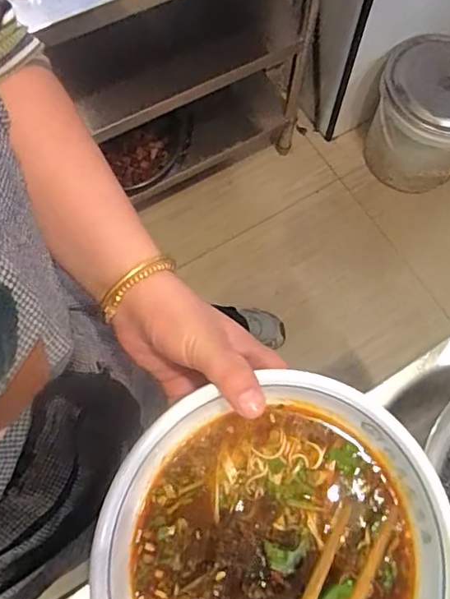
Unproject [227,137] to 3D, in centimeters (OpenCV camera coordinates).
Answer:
(0.6, -39.7, 126.5)

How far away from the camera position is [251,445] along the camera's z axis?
1.142 ft

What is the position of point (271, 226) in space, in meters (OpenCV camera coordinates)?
(0.130, -0.207, 1.466)

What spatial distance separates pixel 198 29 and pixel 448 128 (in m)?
0.592

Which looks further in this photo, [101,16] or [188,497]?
[101,16]

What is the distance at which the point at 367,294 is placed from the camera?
4.285 ft

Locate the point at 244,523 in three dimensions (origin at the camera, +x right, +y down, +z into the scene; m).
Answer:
(0.013, 0.129, 0.326)

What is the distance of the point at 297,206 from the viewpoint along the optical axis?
147.6cm

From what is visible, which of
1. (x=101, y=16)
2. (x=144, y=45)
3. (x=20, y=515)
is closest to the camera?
(x=20, y=515)

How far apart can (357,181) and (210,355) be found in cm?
125.3

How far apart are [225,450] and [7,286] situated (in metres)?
0.176

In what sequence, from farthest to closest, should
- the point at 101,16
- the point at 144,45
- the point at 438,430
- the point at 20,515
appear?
the point at 144,45, the point at 101,16, the point at 438,430, the point at 20,515

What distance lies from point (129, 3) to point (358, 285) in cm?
84.7

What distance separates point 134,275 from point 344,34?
3.892 ft

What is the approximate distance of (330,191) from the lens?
4.800 feet

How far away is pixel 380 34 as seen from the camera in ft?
4.004

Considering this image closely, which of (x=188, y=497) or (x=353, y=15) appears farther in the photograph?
(x=353, y=15)

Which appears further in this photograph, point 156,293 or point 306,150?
point 306,150

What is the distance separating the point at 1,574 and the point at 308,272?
1075mm

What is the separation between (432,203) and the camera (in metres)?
1.530

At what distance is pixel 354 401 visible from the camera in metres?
0.317

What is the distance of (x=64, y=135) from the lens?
360 mm

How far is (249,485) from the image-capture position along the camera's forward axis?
34.1 centimetres
